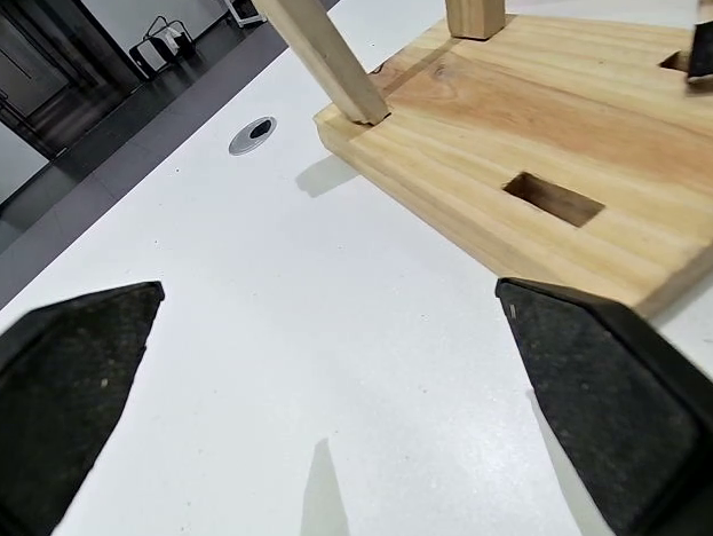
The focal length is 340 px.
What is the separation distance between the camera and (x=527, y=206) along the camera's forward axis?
0.146 metres

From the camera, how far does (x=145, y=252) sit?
33.7cm

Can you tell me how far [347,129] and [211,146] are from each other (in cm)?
25.1

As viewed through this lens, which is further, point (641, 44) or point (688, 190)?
point (641, 44)

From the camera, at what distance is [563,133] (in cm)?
16.3

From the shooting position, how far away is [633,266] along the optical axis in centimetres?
11.5

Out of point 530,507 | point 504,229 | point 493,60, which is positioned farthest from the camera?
point 493,60

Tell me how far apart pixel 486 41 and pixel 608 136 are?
131 mm

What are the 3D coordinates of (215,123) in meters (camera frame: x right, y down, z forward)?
(-0.181, -0.186, 0.456)

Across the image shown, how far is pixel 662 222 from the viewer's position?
4.73 inches

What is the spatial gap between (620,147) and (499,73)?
9.6 centimetres

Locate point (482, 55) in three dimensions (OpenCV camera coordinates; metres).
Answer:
(0.082, -0.137, 0.232)

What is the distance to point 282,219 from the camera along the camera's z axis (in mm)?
271

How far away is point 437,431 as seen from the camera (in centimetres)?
13.0

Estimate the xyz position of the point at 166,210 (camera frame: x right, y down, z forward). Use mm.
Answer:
(-203, -61, 373)

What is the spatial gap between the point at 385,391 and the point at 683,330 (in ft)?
0.356

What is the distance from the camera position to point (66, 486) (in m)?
0.061

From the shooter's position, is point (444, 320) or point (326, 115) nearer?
point (444, 320)

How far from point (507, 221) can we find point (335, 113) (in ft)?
0.545

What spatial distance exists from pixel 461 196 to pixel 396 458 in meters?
0.117

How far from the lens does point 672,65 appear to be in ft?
0.554

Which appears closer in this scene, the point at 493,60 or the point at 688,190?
the point at 688,190

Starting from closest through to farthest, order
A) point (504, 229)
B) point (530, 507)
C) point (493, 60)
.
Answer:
point (530, 507) → point (504, 229) → point (493, 60)
